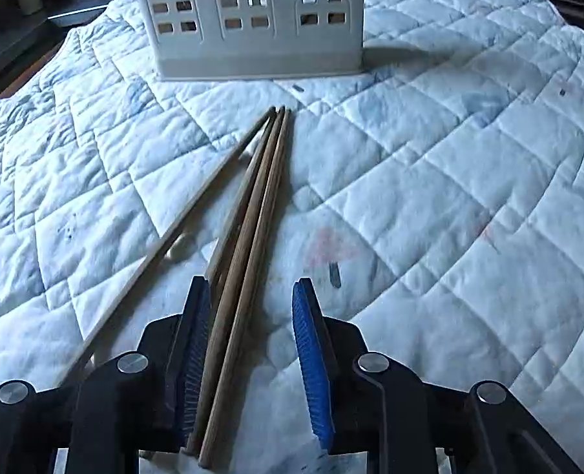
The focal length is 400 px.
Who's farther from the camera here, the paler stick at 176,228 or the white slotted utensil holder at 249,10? For the paler stick at 176,228 versus the white slotted utensil holder at 249,10, the deeper object is the white slotted utensil holder.
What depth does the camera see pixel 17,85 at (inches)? Looking through the camera, pixel 17,85 is about 15.7 inches away.
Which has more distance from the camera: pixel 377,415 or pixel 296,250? Of pixel 296,250 and pixel 377,415, the one farther from the camera is pixel 296,250.
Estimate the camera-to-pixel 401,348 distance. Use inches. The depth of pixel 401,348 is 6.7 inches.
